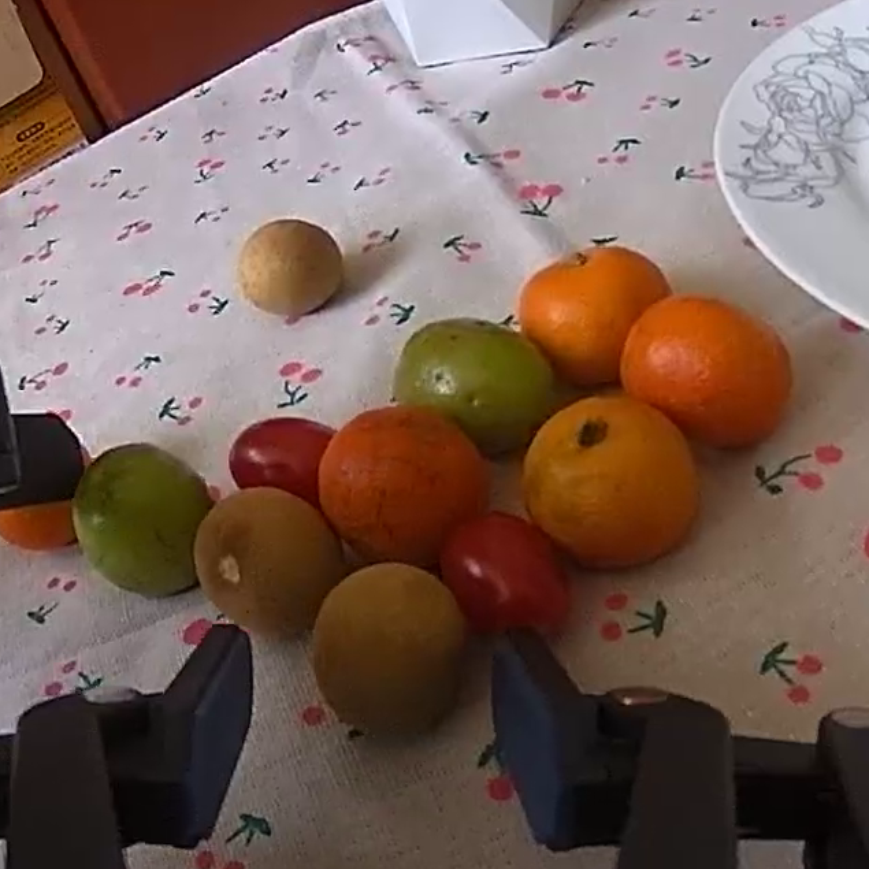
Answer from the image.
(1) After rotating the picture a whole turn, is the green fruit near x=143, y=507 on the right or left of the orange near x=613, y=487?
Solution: Left
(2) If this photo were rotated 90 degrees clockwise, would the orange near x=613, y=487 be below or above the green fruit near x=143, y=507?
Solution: Below
